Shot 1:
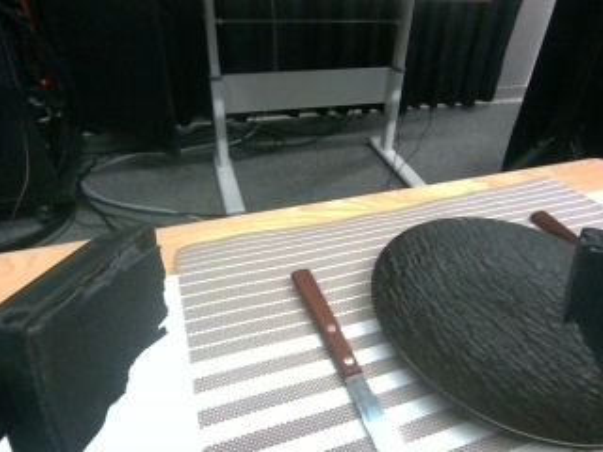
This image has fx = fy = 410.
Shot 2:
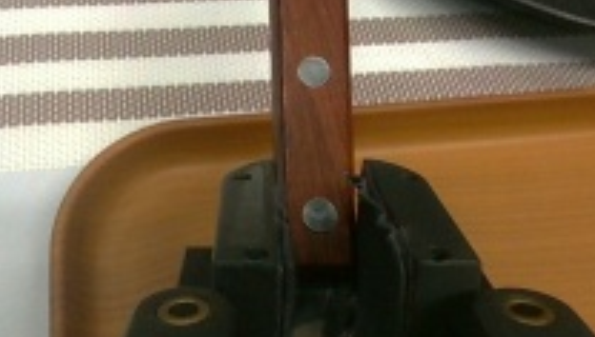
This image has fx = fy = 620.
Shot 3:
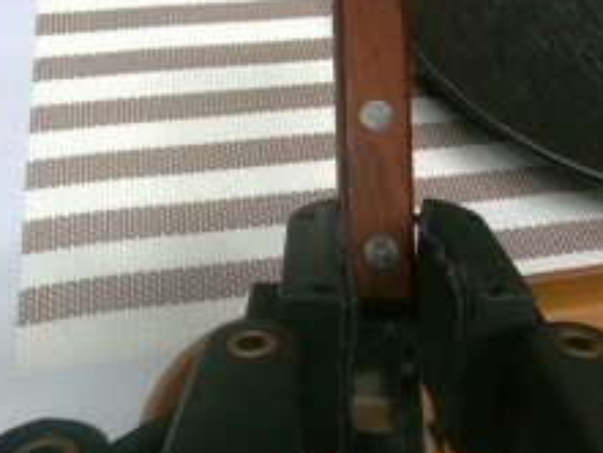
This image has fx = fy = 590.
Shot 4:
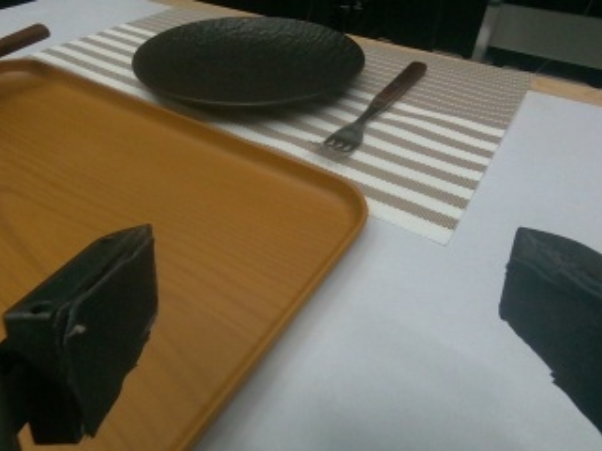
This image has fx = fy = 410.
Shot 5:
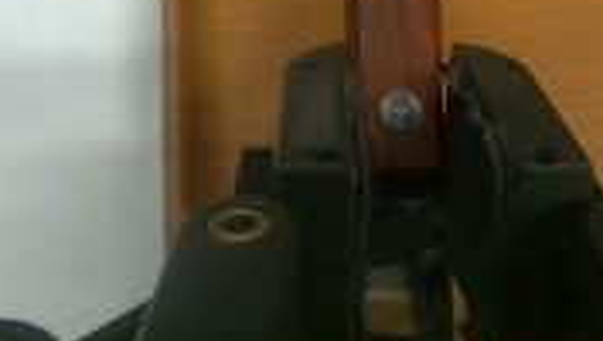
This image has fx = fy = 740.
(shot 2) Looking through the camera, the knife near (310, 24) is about 10 cm away.
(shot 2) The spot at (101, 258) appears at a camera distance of 15 cm.
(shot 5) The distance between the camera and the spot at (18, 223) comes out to 13 cm.
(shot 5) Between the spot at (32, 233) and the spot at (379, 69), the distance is 7 cm.
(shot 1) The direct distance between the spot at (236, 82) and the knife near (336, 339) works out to 154 cm.
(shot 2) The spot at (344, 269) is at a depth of 9 cm.
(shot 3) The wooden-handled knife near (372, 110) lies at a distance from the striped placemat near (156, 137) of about 12 cm.
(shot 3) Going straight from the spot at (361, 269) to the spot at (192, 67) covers 15 cm.
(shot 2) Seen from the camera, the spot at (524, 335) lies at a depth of 7 cm.
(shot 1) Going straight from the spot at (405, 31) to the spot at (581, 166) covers 120 cm.
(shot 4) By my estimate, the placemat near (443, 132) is 32 cm from the camera.
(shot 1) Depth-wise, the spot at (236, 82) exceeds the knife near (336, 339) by 137 cm.
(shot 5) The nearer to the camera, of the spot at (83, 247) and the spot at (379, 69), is the spot at (379, 69).
